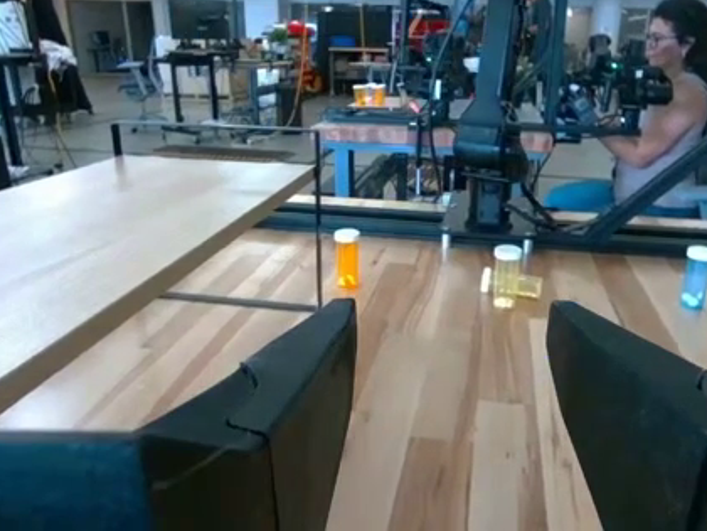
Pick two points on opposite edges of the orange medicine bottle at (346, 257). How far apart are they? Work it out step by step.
Actual size: about 6.5 cm
Edge pixels: (346, 228), (346, 287)
Size in pixels = 287 - 228 = 59 px
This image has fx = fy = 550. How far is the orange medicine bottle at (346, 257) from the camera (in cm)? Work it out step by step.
Distance = focal length * actual size / size in pixels = 550 * 6.5 / 59 = 60.6 cm
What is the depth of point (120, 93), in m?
4.47
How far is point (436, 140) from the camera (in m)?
1.71
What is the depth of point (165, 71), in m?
4.41
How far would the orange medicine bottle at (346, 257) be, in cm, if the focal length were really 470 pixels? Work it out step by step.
Distance = focal length * actual size / size in pixels = 470 * 6.5 / 59 = 51.8 cm
